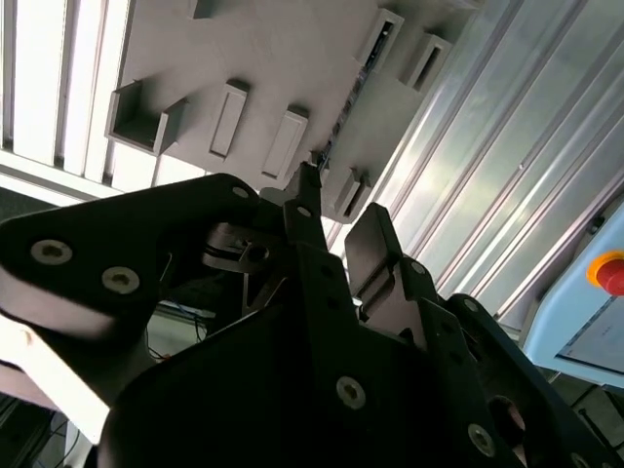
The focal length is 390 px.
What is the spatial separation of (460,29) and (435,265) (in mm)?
201

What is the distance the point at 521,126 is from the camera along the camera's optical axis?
0.976 ft

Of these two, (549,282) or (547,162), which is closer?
(547,162)

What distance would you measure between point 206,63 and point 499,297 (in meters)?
0.341

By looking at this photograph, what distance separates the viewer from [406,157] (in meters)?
0.313

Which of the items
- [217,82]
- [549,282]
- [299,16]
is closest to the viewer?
[299,16]

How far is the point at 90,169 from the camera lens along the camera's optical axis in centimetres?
32.3

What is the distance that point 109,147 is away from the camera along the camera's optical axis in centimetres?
31.4

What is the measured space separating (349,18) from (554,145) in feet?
0.623

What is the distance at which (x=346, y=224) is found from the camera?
1.135 ft

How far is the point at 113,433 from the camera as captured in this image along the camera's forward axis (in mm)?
53

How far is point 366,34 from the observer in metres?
0.263

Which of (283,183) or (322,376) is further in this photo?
(283,183)

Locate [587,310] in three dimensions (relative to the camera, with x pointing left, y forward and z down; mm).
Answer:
(-250, 345, 72)

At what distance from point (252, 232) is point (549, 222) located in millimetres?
326

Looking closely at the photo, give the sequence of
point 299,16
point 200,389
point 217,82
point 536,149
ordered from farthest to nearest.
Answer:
point 536,149 → point 217,82 → point 299,16 → point 200,389

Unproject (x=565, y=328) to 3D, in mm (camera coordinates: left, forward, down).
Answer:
(-236, 356, 90)

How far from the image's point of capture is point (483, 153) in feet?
1.016

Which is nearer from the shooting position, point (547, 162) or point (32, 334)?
point (32, 334)

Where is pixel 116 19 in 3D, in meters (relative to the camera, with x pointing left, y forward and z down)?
(0.135, 0.266, -0.147)

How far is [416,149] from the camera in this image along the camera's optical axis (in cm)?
30.9

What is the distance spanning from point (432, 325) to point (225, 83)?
233 mm

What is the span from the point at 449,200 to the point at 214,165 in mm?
199
